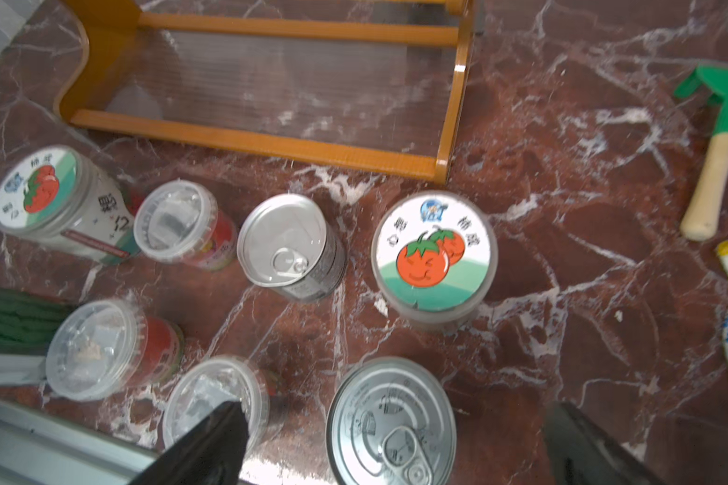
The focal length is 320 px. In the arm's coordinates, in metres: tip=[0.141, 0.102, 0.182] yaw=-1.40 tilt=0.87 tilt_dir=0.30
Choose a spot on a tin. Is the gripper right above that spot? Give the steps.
Tin: pixel (390, 424)
Spot straight below the gripper: (420, 396)
Error right in the image ~ -0.018 m
Error up in the image ~ -0.014 m
Image right, in the arm's axes = (cos(yaw), sin(yaw)) = (cos(-1.40), sin(-1.40)) = (0.170, -0.985)
Image up, in the arm's axes = (-sin(yaw), cos(yaw)) = (0.985, 0.170)
Move = error right * image right + error up * image up = -0.018 * (0.170, -0.985) + (-0.014) * (0.985, 0.170) = (-0.017, 0.015) m
New position = tip + move = (0.141, 0.102) + (-0.017, 0.015) = (0.124, 0.117) m
Distance to move = sqrt((-0.017)**2 + 0.015**2) = 0.023 m
Lined up (within 0.02 m)? 0.023 >= 0.02, so no
